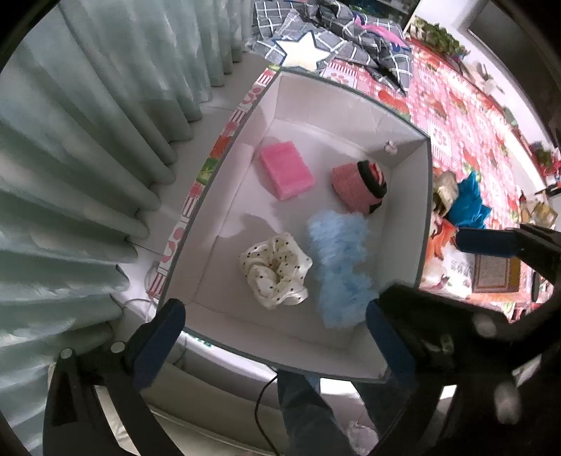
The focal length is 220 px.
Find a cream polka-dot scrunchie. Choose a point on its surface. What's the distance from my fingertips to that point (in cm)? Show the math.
Where the fingertips would meet: pixel (275, 295), depth: about 13.1 cm
Cream polka-dot scrunchie: pixel (275, 272), depth: about 23.2 cm
Forward = object depth - fingertip depth = 23.2 - 13.1 = 10.1 cm
Right of the fingertips: about 0.0 cm
Down from the fingertips: about 0.1 cm
Distance = sqrt(forward^2 + right^2 + down^2) = sqrt(10.1^2 + 0.0^2 + 0.1^2) = 10.1 cm
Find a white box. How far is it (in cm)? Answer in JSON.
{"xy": [350, 102], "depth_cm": 21.2}
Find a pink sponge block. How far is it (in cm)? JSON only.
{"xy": [286, 169], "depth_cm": 26.0}
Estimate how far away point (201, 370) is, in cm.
71.0
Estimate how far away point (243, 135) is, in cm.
19.8
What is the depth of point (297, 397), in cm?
45.3
